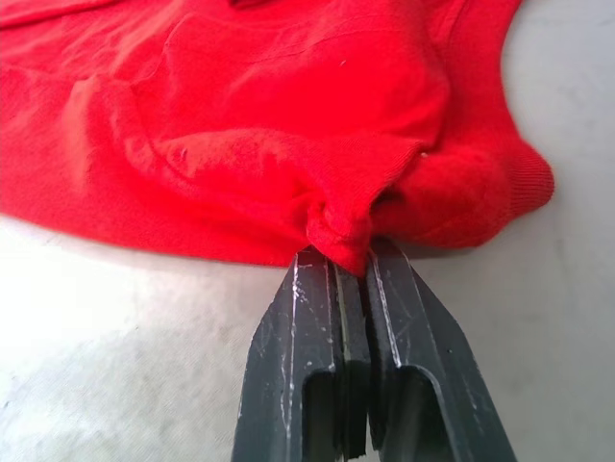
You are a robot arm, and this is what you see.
depth reading for the spot at pixel 574,308: 9.4 cm
measured depth of the spot at pixel 91,398: 9.4 cm
camera range to the spot at pixel 507,17: 14.0 cm
the spot at pixel 51,67 to the spot at pixel 353,24 depth separation: 3.8 cm
the spot at pixel 142,84 observed depth: 14.7 cm
